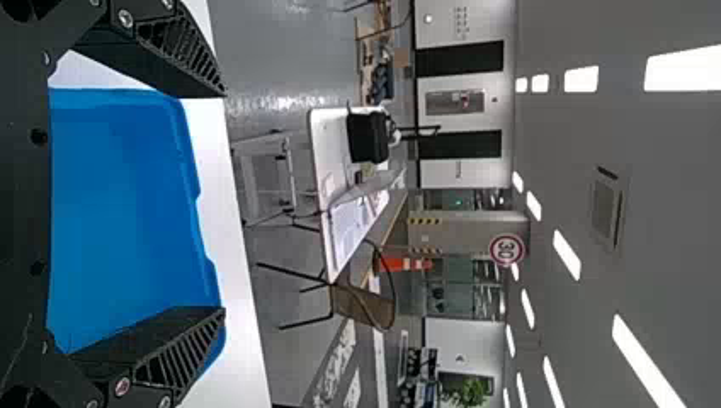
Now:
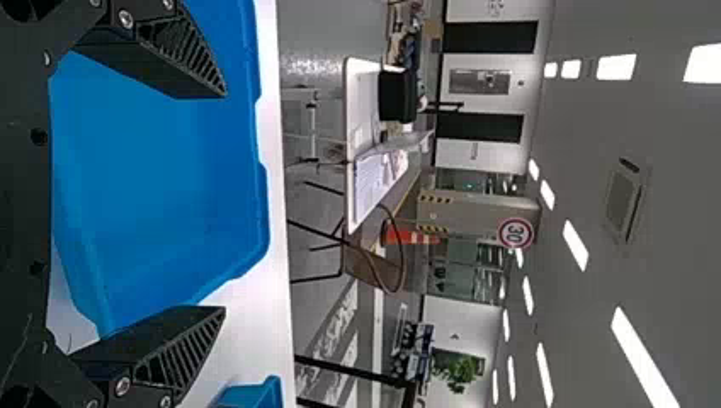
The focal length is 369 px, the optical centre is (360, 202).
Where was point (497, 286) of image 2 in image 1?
[496, 301]
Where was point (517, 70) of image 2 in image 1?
[490, 88]
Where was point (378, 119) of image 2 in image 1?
[350, 162]
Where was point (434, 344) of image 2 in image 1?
[440, 368]
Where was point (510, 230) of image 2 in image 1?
[501, 246]
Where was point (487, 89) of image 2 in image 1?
[463, 108]
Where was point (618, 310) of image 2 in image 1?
[616, 317]
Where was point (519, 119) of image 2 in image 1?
[497, 134]
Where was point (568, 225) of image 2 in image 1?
[558, 235]
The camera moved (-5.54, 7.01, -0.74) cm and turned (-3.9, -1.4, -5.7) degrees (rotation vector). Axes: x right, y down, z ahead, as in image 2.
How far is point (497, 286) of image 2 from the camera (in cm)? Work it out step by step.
Same point in image 1: (496, 301)
Lens distortion: small
Corrected for the turn = (496, 301) rotated by (3.9, 1.4, 5.7) degrees = (495, 289)
Parallax in y = 289 - 286 = 3 px, too small to triangulate
Depth by eye ≈ 919.6 cm
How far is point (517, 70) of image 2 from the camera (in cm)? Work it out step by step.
Same point in image 1: (490, 88)
Lens distortion: small
Corrected for the turn = (490, 88) rotated by (3.9, 1.4, 5.7) degrees = (516, 73)
Parallax in y = 73 - 70 = 3 px, too small to triangulate
Depth by eye ≈ 817.7 cm
